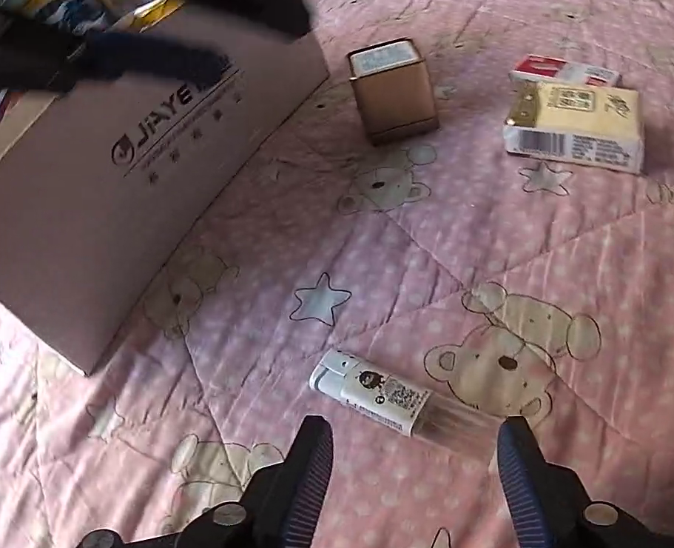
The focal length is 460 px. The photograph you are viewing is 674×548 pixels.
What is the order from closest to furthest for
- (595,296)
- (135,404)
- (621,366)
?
(621,366) → (595,296) → (135,404)

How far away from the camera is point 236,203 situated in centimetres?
28.8

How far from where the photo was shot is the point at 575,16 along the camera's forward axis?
0.340 meters

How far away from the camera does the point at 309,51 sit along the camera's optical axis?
1.114 ft

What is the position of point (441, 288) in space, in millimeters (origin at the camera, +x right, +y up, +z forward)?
(44, -6, 192)

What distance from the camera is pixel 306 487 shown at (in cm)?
9.0

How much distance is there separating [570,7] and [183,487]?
0.496 metres

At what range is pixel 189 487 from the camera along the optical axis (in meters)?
0.170

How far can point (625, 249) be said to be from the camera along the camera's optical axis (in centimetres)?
17.1

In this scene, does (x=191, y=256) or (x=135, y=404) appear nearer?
(x=135, y=404)

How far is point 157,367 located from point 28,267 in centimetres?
9.0

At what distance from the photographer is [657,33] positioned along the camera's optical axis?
0.289 m

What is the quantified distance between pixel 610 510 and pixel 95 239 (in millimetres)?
261

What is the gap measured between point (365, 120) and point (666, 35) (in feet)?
0.958

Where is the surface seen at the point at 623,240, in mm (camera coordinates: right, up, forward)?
(126, 17, 174)

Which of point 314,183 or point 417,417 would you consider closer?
point 417,417

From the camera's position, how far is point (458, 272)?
19.4 centimetres

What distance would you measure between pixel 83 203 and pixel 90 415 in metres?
0.113

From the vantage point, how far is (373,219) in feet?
0.766

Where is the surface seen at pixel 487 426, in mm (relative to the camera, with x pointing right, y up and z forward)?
(51, -53, 146)

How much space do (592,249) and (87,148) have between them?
0.843ft

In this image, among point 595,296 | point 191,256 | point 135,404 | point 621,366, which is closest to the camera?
point 621,366

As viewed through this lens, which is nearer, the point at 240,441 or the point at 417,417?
the point at 417,417
